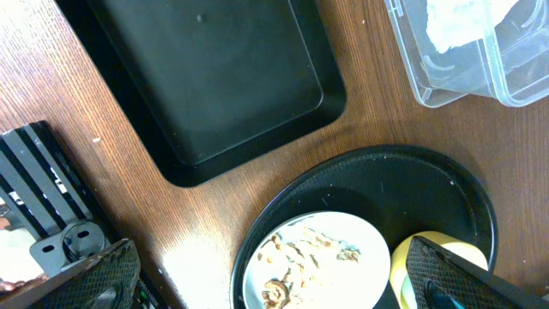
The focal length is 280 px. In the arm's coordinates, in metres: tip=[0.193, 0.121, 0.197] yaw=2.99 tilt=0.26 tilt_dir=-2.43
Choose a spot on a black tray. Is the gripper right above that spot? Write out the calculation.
Black tray: pixel (218, 68)
Where the gripper would land: (240, 136)
Offset right in the image ≈ -0.020 m
Offset up in the image ≈ 0.070 m
Image right, in the arm's axes = (cos(yaw), sin(yaw)) = (cos(2.99), sin(2.99)) = (-0.989, 0.151)
Image up, in the arm's axes = (-sin(yaw), cos(yaw)) = (-0.151, -0.989)
Move = offset right · image right + offset up · image up = -0.020 · (-0.989, 0.151) + 0.070 · (-0.151, -0.989) = (0.009, -0.072) m
Target = tip + move = (0.193, 0.121) + (0.009, -0.072) = (0.202, 0.049) m
Length of the move = √(0.009² + (-0.072)²) = 0.073 m
Lined up (within 0.02 m)? 0.073 ≥ 0.02, so no
